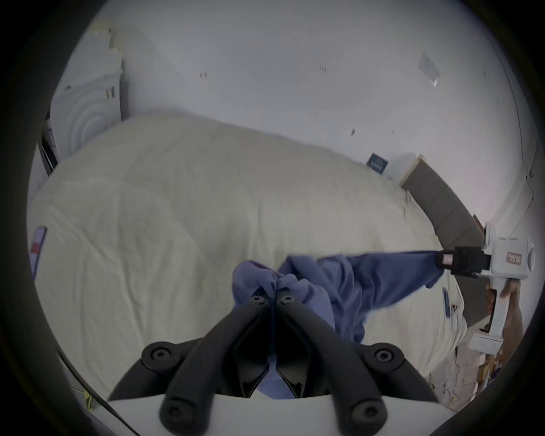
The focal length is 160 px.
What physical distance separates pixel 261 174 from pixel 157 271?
41.0cm

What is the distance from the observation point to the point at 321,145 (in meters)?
0.95

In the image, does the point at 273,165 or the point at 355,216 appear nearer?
the point at 355,216

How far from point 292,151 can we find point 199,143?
42.6cm

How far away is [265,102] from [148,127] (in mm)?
648

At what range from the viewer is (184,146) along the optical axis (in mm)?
506

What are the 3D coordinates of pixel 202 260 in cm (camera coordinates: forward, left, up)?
(27.9, 13.2, -8.0)

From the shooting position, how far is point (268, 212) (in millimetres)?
407

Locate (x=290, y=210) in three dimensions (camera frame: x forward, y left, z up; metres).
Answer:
(0.439, -0.048, 0.023)

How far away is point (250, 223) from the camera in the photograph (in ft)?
1.21

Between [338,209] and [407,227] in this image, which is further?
[407,227]

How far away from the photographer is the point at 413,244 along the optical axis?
1.731 feet

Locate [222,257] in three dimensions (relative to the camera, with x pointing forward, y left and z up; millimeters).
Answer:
(296, 97, -76)

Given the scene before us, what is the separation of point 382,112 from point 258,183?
97.4 centimetres

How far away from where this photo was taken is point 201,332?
0.20 meters

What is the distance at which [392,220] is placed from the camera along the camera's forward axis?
0.59 metres

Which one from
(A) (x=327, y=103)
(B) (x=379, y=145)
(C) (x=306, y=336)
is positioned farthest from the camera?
(B) (x=379, y=145)

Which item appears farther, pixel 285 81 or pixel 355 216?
pixel 285 81

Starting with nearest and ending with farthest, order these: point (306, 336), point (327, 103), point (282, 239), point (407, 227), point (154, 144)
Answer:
point (306, 336), point (282, 239), point (154, 144), point (407, 227), point (327, 103)

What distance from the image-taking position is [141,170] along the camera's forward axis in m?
0.36

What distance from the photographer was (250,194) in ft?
1.42

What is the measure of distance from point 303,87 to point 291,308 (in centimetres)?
101.0

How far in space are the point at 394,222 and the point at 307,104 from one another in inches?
30.86
